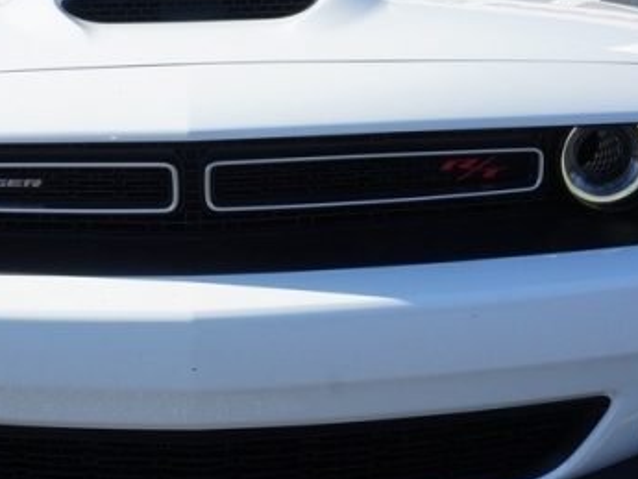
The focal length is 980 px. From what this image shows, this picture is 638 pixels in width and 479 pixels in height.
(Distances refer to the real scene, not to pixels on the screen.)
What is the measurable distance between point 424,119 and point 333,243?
0.23 m

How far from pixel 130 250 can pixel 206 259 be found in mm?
119

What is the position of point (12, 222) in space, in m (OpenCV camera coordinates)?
(-0.48, -0.03, 1.48)

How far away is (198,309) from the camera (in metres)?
1.34

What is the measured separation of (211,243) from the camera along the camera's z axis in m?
1.46

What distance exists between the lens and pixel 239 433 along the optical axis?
57.4 inches

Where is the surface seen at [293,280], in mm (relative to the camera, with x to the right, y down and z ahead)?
(-39, 57, 1396)

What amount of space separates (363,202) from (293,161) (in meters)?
0.13

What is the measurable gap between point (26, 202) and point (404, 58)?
624mm

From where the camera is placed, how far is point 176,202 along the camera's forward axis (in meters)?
1.44

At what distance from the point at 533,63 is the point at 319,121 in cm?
39

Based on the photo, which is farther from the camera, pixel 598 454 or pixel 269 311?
pixel 598 454

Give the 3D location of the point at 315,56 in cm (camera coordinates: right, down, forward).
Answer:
(-1, -28, 152)

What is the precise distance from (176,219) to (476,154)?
47 centimetres

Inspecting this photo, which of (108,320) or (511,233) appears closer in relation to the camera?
(108,320)

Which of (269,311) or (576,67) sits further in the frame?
(576,67)

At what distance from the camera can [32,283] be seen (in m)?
1.37

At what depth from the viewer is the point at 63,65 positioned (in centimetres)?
147

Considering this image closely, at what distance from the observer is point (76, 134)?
136 cm

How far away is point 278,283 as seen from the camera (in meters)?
1.39

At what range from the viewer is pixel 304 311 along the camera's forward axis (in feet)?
4.47
